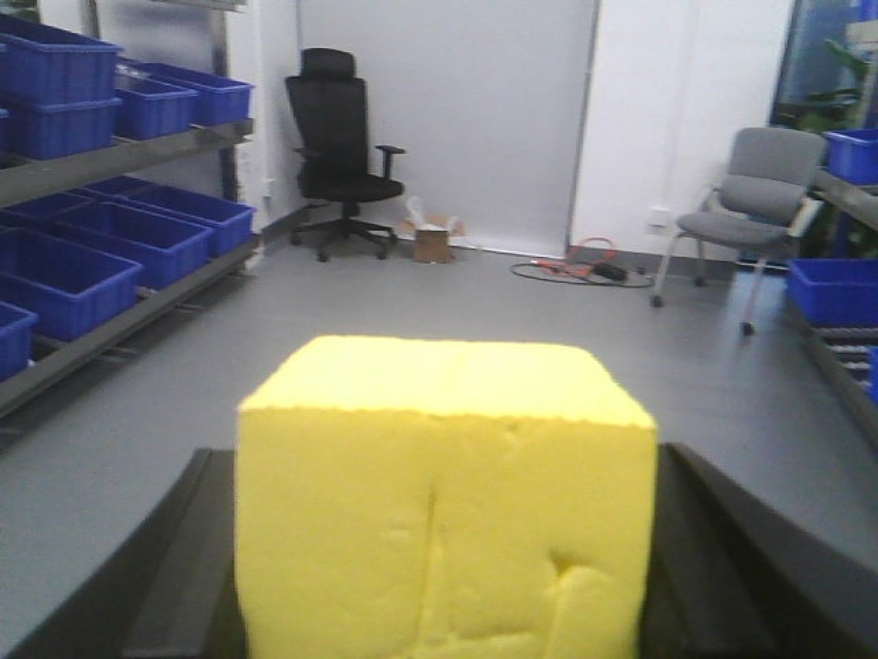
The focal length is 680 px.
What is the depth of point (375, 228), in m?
3.64
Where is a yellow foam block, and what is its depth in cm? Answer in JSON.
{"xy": [446, 494], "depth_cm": 8.0}
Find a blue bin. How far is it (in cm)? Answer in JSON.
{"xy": [56, 271], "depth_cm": 224.6}
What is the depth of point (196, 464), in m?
0.11
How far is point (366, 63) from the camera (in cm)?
363.5
